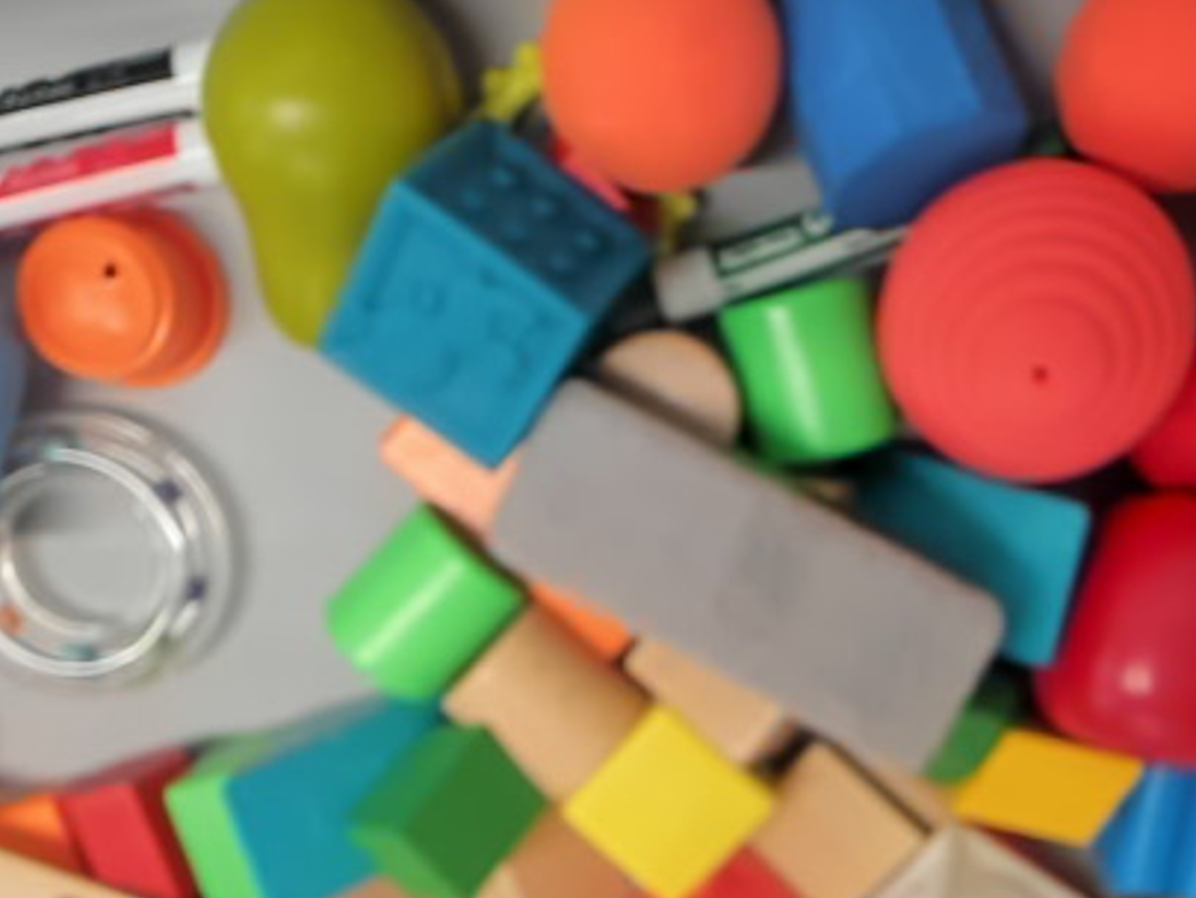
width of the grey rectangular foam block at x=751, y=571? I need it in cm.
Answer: Around 5.1 centimeters across.
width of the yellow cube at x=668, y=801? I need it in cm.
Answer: Around 4.5 centimeters across.
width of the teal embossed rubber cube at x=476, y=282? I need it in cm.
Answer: Around 5.7 centimeters across.
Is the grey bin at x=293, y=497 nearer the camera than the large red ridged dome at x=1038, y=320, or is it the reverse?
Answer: The large red ridged dome is nearer the lens.
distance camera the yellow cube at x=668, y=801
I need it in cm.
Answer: I'd estimate 42.5 centimeters.
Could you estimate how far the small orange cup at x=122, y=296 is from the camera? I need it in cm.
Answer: That's 40.2 centimeters.
